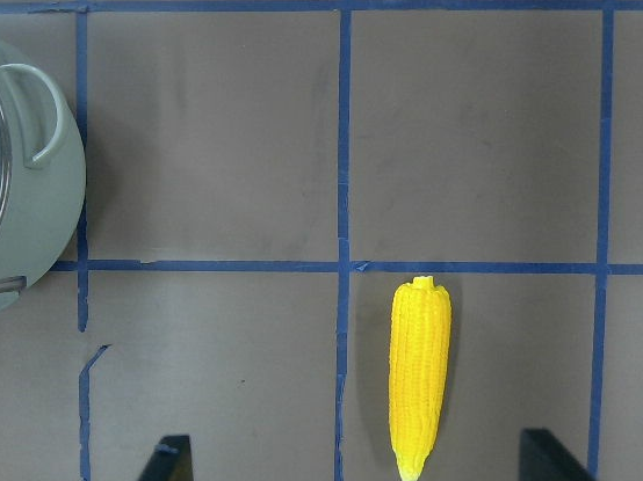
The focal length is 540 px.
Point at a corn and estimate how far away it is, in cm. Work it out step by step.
Pixel: (420, 378)
Edge pixels: (388, 379), (446, 382)
Apparent size = √((446 - 388)² + (382 - 379)²) = 58 px
Actual size ≈ 5.0 cm
Depth = focal length × actual size / apparent size = 540 × 5.0 / 58 = 46.6 cm
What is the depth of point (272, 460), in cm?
51.1
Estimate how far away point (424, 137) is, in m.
0.491
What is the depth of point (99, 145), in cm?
49.8
